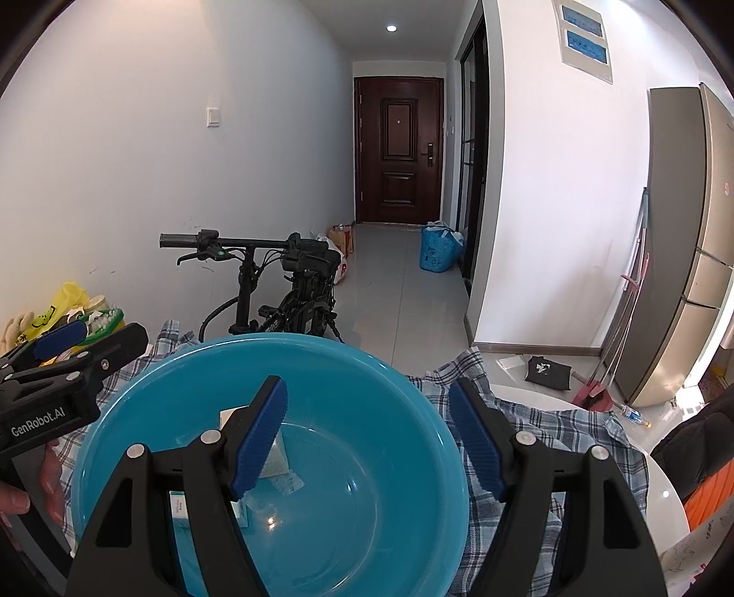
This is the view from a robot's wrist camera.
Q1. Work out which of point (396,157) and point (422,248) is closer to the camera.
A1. point (422,248)

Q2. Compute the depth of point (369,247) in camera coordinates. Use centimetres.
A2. 307 centimeters

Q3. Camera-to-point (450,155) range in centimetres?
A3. 282 centimeters

